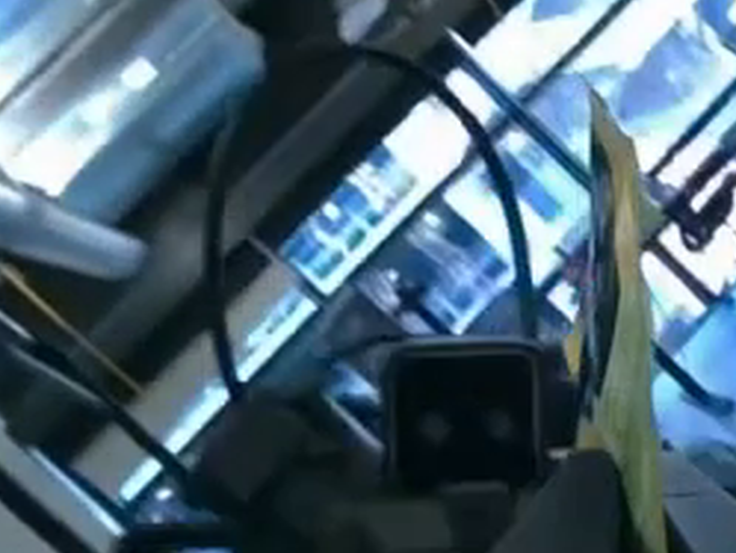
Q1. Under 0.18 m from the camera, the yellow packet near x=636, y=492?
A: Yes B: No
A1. A

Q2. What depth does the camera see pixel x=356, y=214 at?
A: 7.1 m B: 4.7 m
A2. B

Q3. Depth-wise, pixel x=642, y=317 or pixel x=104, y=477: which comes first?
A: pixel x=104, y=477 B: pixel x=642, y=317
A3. B

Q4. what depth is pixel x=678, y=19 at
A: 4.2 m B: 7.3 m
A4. A

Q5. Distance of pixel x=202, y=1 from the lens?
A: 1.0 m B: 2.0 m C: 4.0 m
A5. C

